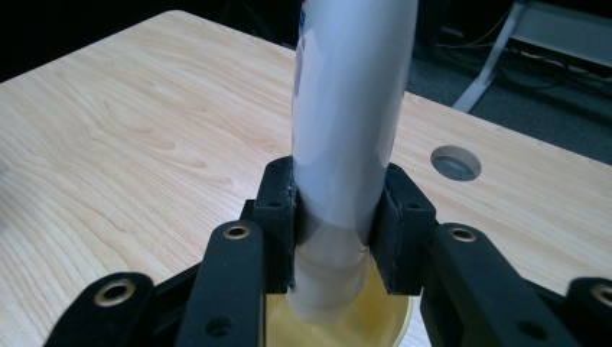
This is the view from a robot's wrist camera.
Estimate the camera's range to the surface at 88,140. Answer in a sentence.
Seen from the camera, the surface at 88,140 lies at a depth of 349 millimetres.

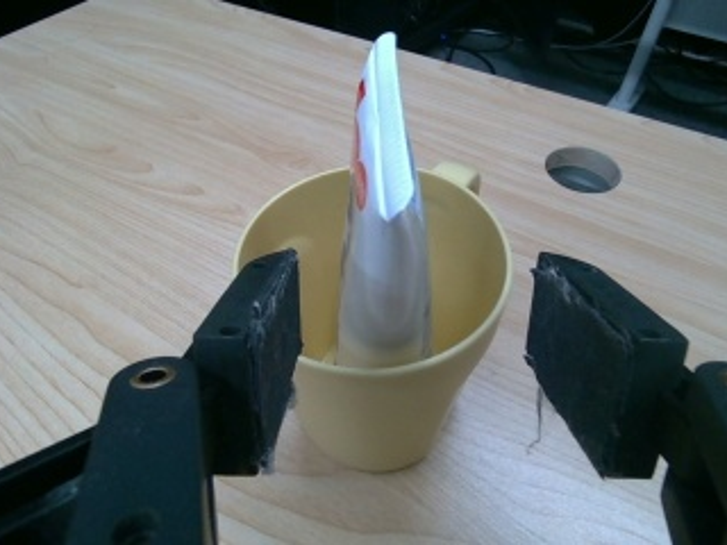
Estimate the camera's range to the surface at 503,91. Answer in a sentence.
Seen from the camera, the surface at 503,91 lies at a depth of 394 millimetres.

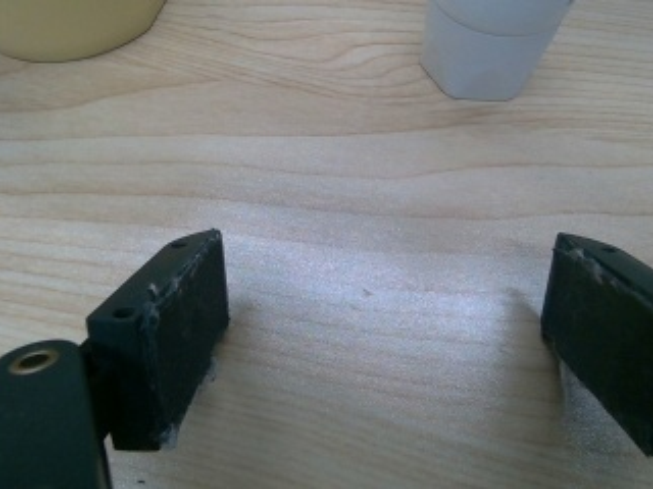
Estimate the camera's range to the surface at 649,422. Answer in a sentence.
Seen from the camera, the surface at 649,422 lies at a depth of 63 millimetres.

